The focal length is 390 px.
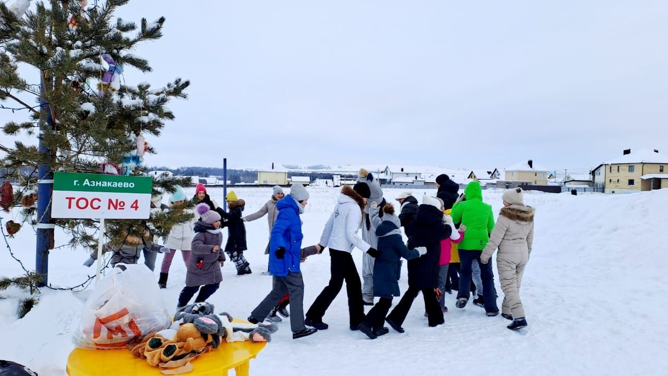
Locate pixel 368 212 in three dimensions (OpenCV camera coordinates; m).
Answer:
(0.57, 0.40, 6.41)

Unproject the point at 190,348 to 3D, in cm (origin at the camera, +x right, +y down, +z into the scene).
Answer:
(-98, 109, 264)

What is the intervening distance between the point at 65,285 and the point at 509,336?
7213mm

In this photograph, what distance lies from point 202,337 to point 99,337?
71cm

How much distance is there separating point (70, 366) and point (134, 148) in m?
2.77

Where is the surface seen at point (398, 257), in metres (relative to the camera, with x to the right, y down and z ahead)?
(0.85, 0.90, 5.08)

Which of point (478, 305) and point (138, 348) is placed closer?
point (138, 348)

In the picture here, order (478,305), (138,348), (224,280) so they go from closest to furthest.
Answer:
(138,348) → (478,305) → (224,280)

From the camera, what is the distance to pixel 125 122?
485cm

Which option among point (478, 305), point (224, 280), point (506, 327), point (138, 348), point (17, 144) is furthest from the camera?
point (224, 280)

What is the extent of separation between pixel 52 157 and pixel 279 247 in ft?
9.18

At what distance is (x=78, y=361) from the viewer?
2587 mm

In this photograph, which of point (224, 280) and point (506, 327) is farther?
point (224, 280)

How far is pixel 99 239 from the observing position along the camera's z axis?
419 cm

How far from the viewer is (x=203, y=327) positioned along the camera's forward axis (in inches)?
108

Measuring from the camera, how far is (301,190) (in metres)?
5.05

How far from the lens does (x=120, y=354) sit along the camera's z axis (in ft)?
8.89

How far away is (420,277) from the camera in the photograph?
17.0 feet

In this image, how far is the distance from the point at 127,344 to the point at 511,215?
474cm

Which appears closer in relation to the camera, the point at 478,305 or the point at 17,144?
the point at 17,144

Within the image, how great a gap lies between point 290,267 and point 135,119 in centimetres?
266

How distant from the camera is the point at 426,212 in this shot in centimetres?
534

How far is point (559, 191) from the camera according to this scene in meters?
52.0
